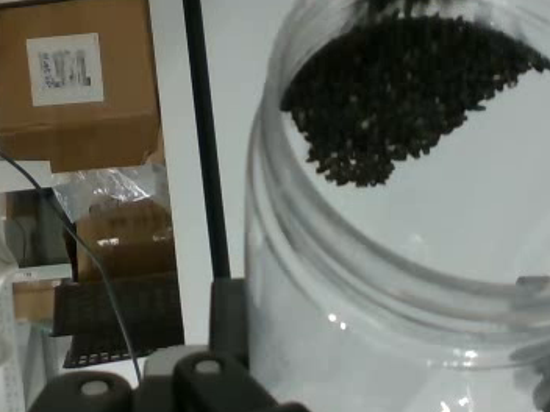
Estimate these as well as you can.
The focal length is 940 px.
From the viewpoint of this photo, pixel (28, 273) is 2439 millimeters away.
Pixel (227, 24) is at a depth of 1017 millimeters.
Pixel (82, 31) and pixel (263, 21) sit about 352 millimeters from each other.
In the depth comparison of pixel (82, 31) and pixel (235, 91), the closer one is pixel (235, 91).
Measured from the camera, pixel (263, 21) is 1016 millimeters away.
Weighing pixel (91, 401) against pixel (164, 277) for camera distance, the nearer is pixel (91, 401).
